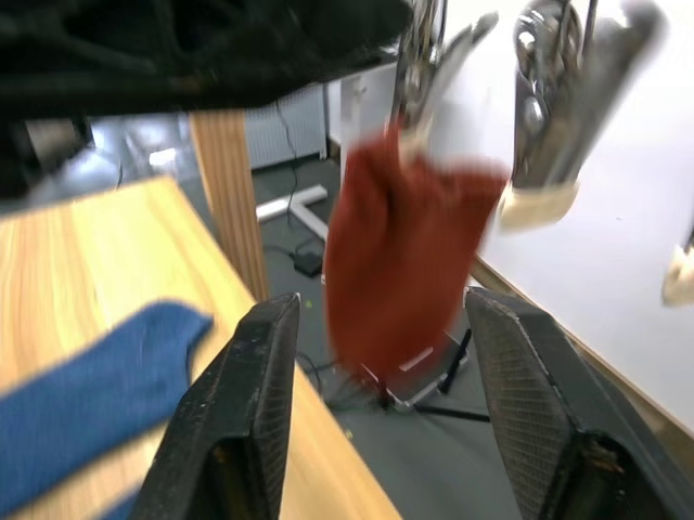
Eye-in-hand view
[request] camera to point <73, 501> distance pls
Measure in mm.
[reply] 224 millimeters
[request] How much distance lies between point <269, 456> and point <106, 371>, point to point in mm?
[reply] 265 millimeters
[request] Depth to point <269, 456>, please. Measure in mm.
[reply] 67 millimeters
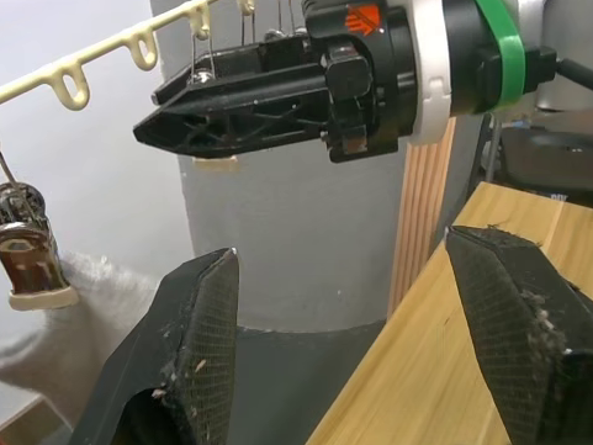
[request] camera to point <544, 349> distance pls
Measure in mm.
[reply] 64 millimeters
[request] How much distance lies between point <409, 112> and point <544, 349>, point to point in mm?
[reply] 127 millimeters
[request] Depth to point <345, 43>, please. Measure in mm.
[reply] 168 millimeters
